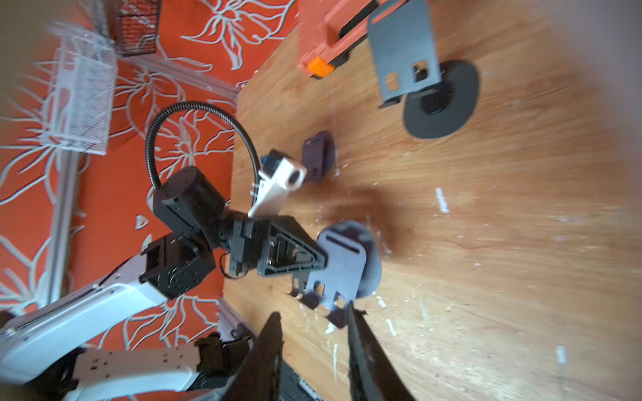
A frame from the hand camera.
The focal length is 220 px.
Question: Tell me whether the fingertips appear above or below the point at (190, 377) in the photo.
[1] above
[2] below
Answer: [1]

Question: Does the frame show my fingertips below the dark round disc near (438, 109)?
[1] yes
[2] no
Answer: [1]

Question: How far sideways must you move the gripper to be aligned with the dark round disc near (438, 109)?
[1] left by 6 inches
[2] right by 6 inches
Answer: [2]

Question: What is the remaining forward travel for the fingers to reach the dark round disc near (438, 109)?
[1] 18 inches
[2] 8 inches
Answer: [2]

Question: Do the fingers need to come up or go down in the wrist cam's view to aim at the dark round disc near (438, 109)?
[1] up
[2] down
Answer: [1]

